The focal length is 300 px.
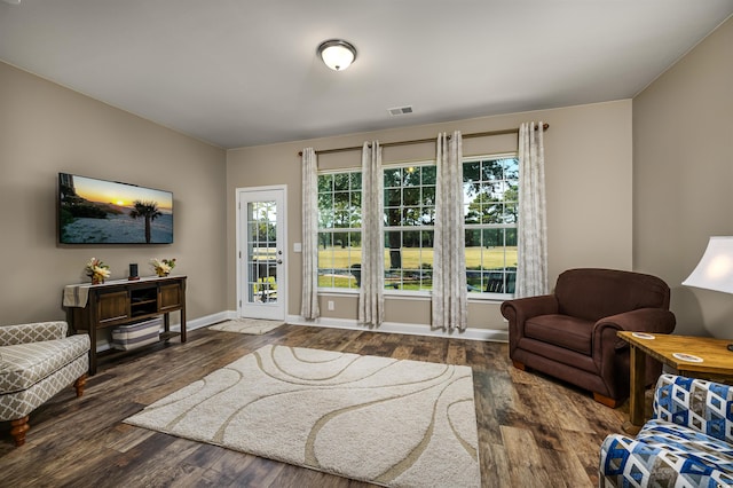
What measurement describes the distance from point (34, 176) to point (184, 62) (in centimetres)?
183

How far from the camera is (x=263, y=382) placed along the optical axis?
2.63 m

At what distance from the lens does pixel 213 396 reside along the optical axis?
237 centimetres

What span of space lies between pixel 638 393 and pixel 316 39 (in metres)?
3.43

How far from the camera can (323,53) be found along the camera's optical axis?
2471 mm

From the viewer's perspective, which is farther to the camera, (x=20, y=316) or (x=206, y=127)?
(x=206, y=127)

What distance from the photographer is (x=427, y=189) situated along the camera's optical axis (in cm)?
417

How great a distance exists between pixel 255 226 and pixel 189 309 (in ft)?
5.24

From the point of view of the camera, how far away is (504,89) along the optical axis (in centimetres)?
319

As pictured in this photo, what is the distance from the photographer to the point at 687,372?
1590 millimetres

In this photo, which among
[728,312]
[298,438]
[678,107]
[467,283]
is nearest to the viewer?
[298,438]

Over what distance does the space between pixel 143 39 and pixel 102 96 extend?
1457 millimetres

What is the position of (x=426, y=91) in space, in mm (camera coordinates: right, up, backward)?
(647, 1644, -3207)

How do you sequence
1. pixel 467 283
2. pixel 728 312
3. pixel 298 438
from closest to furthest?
pixel 298 438 → pixel 728 312 → pixel 467 283

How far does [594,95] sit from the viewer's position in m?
3.34

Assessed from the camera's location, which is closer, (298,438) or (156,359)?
(298,438)

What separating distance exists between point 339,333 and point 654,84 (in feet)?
14.8

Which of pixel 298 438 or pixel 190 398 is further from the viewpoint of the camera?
pixel 190 398

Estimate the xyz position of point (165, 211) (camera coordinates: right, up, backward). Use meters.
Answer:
(-2.68, 0.43, -3.97)

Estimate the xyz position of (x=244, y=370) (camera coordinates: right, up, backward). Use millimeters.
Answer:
(-1179, -1223, -2883)

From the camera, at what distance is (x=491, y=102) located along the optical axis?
347cm

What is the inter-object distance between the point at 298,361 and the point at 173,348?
164 cm

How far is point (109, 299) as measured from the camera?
302 centimetres
